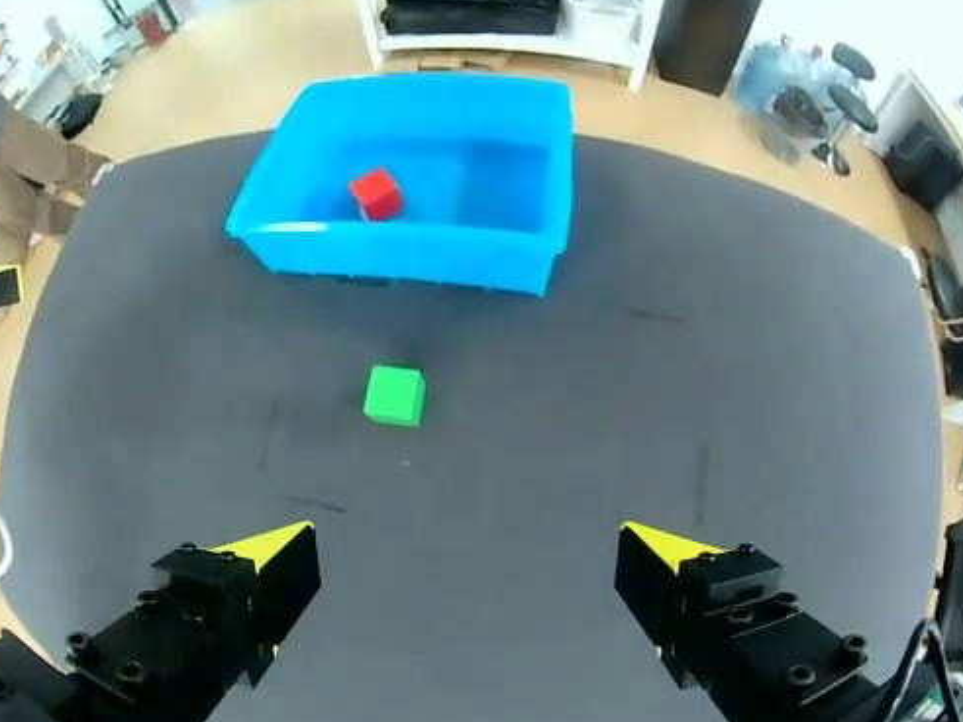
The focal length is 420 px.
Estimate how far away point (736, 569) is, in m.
0.068
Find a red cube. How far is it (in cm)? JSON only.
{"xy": [375, 193], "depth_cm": 27.7}
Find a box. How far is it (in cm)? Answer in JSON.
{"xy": [406, 256], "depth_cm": 25.4}
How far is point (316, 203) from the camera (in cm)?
31.3
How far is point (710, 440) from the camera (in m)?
0.257
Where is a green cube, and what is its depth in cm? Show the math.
Position in the image: (395, 395)
Edges: (390, 425), (400, 365)
Span in the image = √((400 − 390)² + (425 − 365)²) = 61 px
Physical span ≈ 3.6 cm
Distance = focal length × physical span / span in the image = 420 × 3.6 / 61 = 24.8 cm
